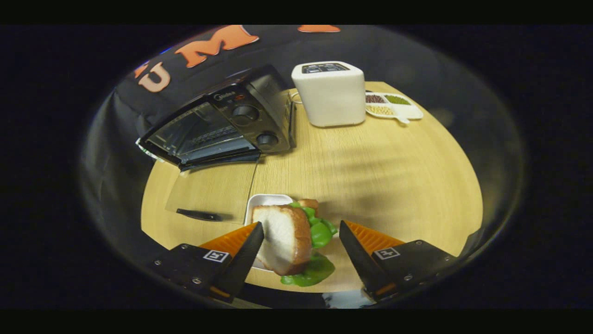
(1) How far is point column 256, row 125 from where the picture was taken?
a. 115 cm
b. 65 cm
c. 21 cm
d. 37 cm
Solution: c. 21 cm
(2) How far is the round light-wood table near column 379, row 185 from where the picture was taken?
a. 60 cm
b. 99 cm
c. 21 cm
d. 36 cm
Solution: c. 21 cm
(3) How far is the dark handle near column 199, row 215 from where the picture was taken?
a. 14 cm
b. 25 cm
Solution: b. 25 cm
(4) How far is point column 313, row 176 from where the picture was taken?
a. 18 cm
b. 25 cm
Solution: b. 25 cm
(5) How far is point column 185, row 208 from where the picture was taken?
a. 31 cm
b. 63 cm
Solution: a. 31 cm
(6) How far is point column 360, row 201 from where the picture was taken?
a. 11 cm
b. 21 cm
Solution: b. 21 cm
